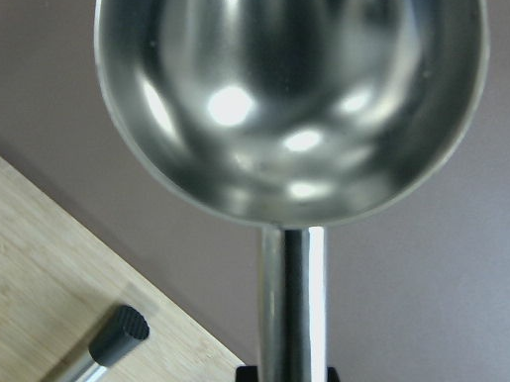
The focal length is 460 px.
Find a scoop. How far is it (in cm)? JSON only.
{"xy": [292, 52], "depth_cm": 12.7}
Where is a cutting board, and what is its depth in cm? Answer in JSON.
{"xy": [42, 280], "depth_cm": 33.9}
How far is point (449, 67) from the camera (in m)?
0.134
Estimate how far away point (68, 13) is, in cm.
32.3
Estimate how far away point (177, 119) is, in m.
0.127
